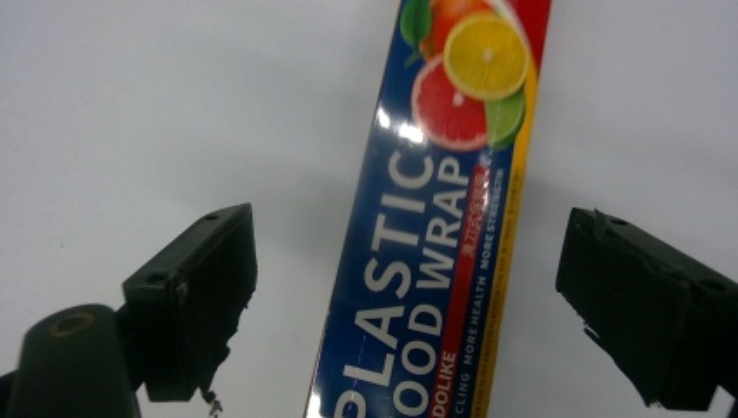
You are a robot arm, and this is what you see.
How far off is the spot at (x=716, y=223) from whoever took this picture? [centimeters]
17.2

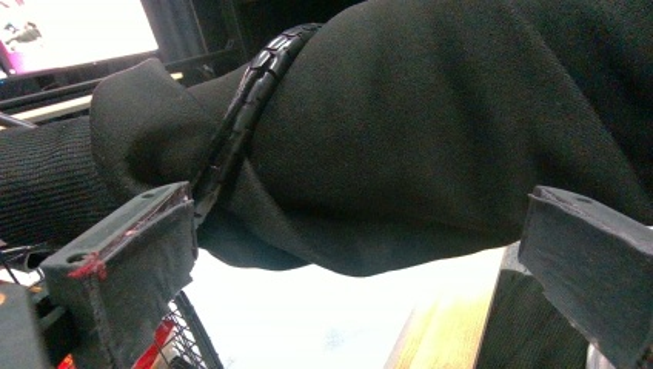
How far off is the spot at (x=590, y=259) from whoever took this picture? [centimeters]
6.9

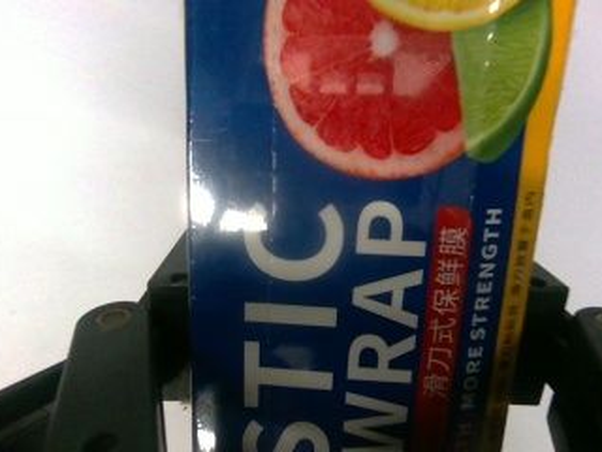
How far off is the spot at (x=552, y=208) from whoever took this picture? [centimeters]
21.2

